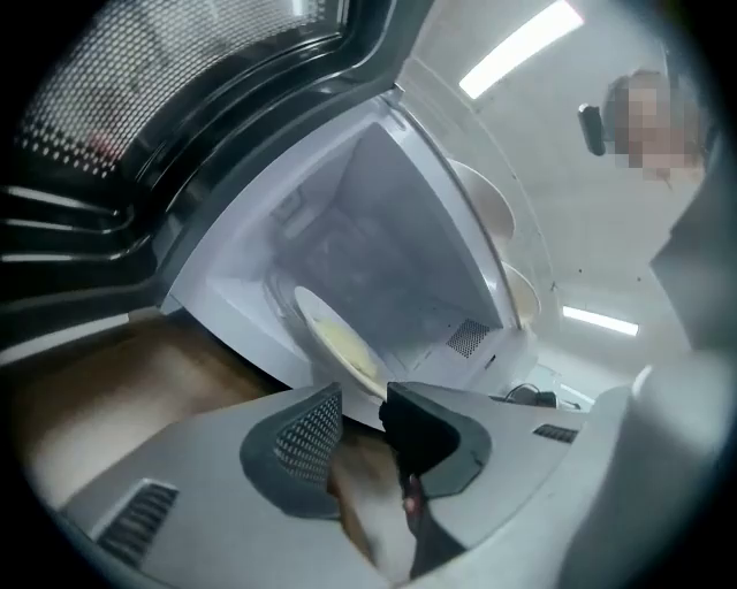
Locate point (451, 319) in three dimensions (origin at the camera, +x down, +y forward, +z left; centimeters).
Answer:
(4.3, 27.8, -14.4)

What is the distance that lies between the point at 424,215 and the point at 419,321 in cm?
21.5

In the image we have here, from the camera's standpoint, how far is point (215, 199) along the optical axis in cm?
6.8

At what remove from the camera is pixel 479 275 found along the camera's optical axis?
6.69 inches

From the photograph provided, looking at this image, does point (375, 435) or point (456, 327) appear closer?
point (375, 435)

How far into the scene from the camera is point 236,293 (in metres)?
0.119

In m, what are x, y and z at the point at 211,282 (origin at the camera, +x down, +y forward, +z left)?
(-0.008, 0.097, 0.108)

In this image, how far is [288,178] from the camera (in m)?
0.098

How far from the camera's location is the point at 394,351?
0.319m

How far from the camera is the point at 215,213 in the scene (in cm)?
7.5

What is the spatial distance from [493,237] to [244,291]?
246 millimetres

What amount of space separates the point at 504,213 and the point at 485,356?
181 mm

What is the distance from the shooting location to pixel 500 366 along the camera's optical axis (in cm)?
20.3

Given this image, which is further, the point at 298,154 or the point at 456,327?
the point at 456,327

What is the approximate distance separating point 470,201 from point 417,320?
24.0cm

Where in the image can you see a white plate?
[310, 316]

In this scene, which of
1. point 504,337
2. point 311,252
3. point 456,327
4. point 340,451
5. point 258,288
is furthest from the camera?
point 311,252

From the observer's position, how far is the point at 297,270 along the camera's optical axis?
1.140ft
